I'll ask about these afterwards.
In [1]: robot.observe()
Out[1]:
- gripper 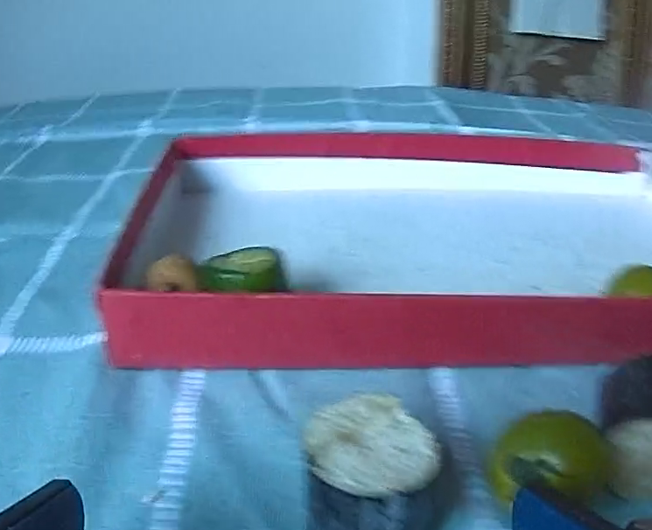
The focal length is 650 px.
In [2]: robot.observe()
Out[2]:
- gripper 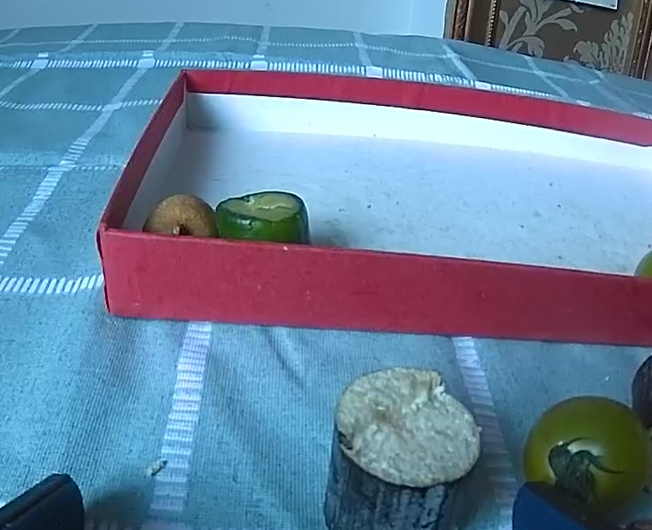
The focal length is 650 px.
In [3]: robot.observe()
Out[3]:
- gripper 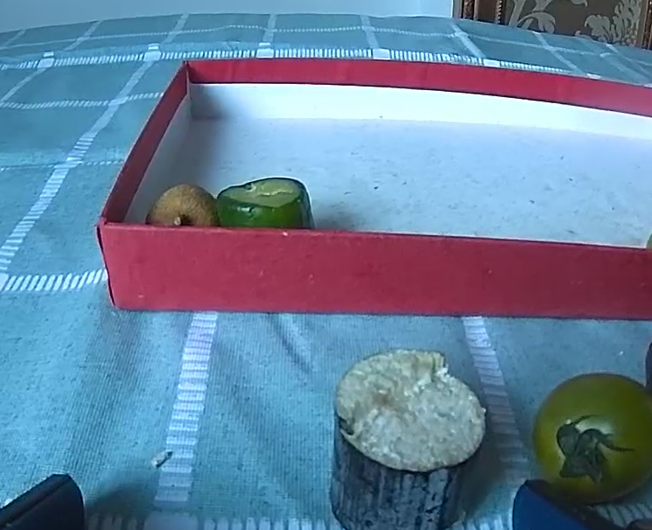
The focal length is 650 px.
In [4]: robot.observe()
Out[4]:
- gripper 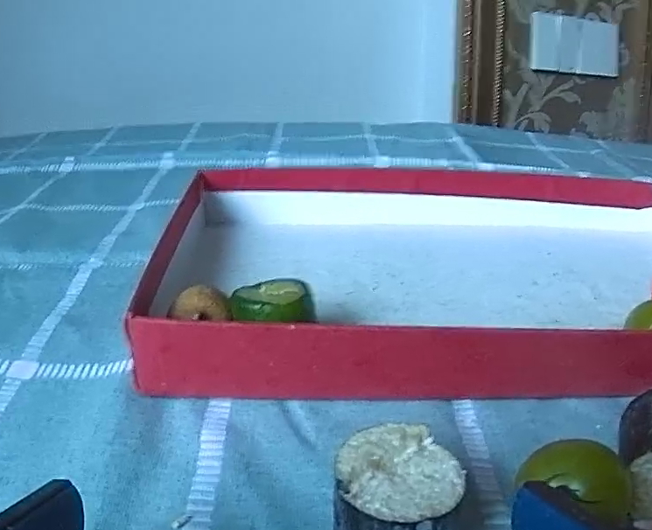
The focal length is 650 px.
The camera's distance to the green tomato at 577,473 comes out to 6.3 inches.
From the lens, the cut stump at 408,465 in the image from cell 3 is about 5.0 inches away.
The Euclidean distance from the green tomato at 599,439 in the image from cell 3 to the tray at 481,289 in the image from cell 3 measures 3.1 inches.
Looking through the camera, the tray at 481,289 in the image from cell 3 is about 8.2 inches away.
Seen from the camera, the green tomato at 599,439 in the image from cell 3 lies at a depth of 5.5 inches.
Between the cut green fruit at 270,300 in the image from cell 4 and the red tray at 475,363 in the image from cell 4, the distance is 3.1 inches.
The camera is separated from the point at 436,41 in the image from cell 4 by 35.5 inches.
